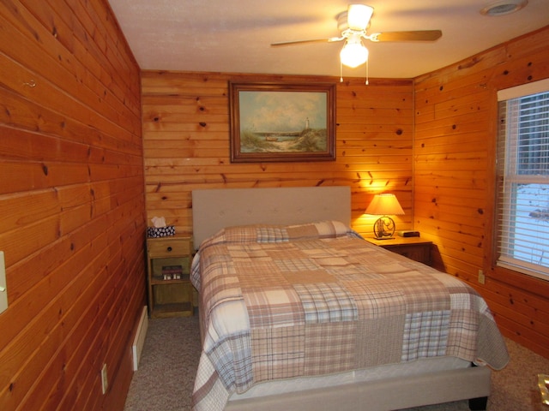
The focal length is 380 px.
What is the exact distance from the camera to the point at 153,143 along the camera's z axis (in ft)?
12.8

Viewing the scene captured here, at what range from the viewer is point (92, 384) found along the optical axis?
1.67 metres

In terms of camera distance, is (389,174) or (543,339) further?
(389,174)

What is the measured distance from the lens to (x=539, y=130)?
2820 mm

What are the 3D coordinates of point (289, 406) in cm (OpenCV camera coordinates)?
(7, 100, 192)

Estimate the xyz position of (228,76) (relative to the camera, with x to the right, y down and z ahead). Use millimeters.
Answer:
(-474, -1333, 3967)

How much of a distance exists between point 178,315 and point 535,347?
297 centimetres

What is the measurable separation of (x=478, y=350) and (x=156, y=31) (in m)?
2.94

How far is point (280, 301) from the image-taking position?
2.00 meters

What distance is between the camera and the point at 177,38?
292 cm

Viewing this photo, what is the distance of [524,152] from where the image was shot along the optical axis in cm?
296

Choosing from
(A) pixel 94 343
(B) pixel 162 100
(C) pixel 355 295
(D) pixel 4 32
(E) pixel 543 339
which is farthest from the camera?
(B) pixel 162 100

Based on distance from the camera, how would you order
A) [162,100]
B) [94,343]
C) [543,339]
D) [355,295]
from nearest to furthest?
1. [94,343]
2. [355,295]
3. [543,339]
4. [162,100]

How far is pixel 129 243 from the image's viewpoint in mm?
2855

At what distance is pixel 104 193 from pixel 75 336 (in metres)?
0.82

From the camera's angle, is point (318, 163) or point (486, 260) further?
point (318, 163)

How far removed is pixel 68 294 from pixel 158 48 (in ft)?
7.90

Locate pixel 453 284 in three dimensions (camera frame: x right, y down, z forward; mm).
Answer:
(1024, 454, 2199)

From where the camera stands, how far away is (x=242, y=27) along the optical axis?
8.92 ft

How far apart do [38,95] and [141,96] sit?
285cm

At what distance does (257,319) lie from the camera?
6.27 feet

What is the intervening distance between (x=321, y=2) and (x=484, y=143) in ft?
6.50

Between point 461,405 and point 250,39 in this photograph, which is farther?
point 250,39
